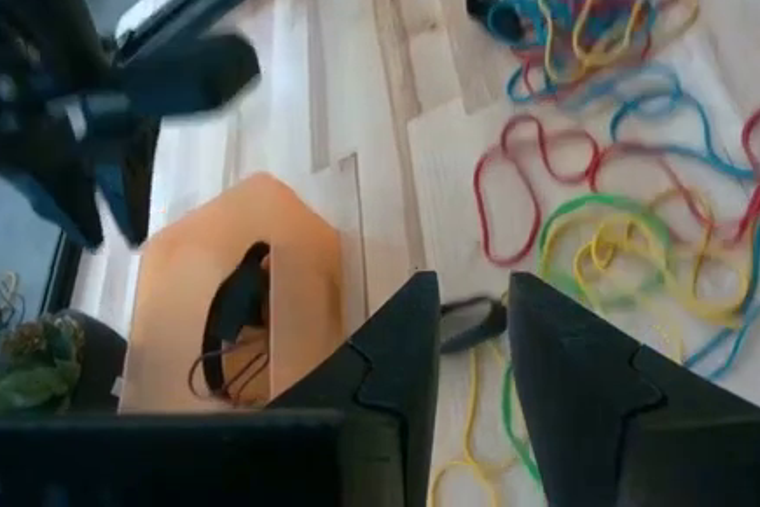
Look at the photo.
Question: How far is the small potted plant at (51, 373) displaced vertically from the end effector's aim, in the end effector frame?
[A] down 17.7cm
[B] up 17.7cm
Answer: [A] down 17.7cm

Question: Left or right: which way must the jaws travel to line up with the small potted plant at (51, 373)?
[A] left
[B] right
Answer: [A] left

Question: Would the gripper still be short of the small potted plant at (51, 373) after advancing 34cm in the direction it points?
[A] Yes
[B] No
Answer: [B] No

